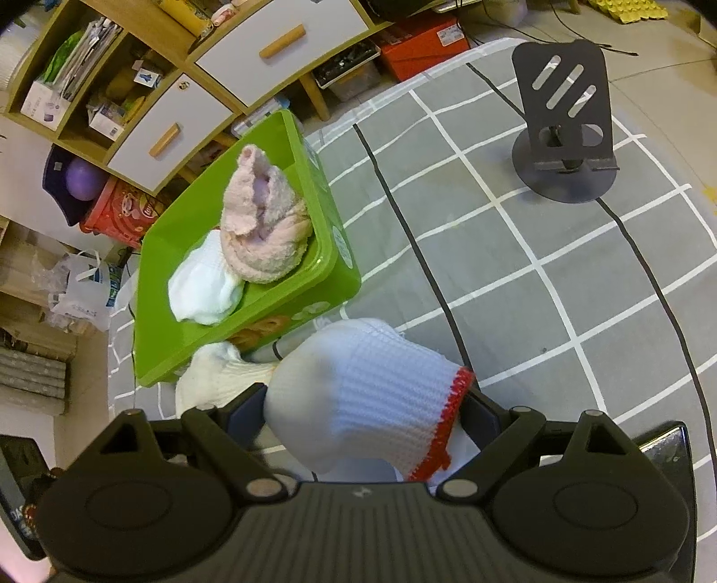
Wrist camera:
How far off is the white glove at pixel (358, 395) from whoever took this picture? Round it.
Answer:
About 4 inches.
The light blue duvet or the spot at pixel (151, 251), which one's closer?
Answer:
Not in frame.
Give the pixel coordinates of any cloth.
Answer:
(537, 292)
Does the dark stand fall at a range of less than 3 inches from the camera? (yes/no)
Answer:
No.
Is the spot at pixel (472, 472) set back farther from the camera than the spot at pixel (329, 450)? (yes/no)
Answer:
No.
